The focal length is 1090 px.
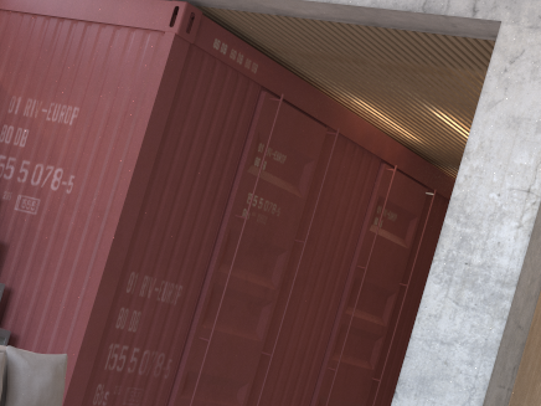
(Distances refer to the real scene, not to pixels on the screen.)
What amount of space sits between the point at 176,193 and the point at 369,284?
279 cm

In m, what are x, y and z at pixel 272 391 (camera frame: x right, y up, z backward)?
(0.01, -1.60, -9.19)

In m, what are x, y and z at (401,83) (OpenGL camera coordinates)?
(0.98, 0.88, -8.16)

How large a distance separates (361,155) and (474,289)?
4.03 metres

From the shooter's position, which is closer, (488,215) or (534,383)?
(488,215)

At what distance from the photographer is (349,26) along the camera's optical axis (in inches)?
282

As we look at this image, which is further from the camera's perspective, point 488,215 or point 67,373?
point 67,373

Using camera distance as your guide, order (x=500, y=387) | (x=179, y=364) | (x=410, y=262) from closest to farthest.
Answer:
(x=500, y=387), (x=179, y=364), (x=410, y=262)

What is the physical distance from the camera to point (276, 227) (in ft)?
28.8

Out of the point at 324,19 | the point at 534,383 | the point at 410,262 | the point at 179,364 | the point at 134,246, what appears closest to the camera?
the point at 324,19

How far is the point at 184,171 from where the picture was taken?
26.0ft

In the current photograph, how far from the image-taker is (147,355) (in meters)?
7.91

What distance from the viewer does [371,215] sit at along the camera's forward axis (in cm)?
986

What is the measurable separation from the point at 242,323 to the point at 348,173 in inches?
68.0

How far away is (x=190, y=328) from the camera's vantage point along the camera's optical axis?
27.1ft

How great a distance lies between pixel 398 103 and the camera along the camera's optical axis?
8.86 meters

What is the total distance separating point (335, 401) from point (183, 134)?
10.9 ft

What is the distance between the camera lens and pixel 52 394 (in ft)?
18.4

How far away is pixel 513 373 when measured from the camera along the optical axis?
227 inches

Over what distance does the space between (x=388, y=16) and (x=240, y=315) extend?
9.82 ft

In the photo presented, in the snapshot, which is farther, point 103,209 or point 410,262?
point 410,262

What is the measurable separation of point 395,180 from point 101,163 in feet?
10.8

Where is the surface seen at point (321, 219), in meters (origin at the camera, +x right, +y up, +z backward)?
(0.44, -0.14, -9.33)
